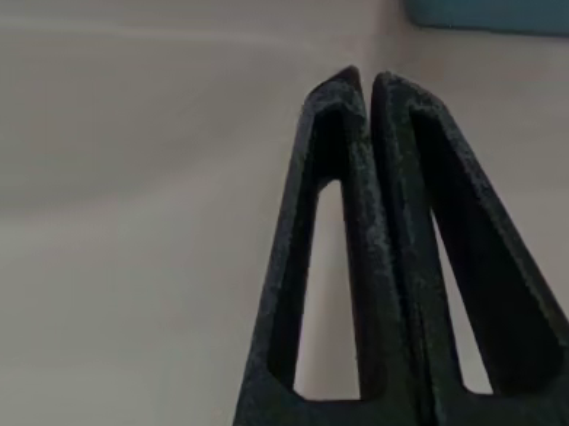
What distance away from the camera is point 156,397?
0.385 metres

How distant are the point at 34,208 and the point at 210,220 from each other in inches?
3.93

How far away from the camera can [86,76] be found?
15.87 inches

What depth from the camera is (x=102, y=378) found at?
402 mm

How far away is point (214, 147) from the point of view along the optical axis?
406 mm

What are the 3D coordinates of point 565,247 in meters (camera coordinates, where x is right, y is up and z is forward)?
(0.112, -0.014, 0.373)

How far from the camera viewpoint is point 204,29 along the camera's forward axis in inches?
15.03

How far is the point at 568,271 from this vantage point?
36.9 cm

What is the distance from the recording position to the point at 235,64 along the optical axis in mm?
380

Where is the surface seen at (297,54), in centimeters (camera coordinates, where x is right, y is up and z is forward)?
(0.5, 6.4, 37.2)

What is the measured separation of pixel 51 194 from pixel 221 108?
105 millimetres

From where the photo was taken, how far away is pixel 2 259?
1.496 feet

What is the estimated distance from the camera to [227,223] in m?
0.400

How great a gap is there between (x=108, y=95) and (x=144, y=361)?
11.4 centimetres

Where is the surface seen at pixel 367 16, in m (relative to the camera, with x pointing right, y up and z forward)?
(0.034, 0.080, 0.375)

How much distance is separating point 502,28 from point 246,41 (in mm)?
128
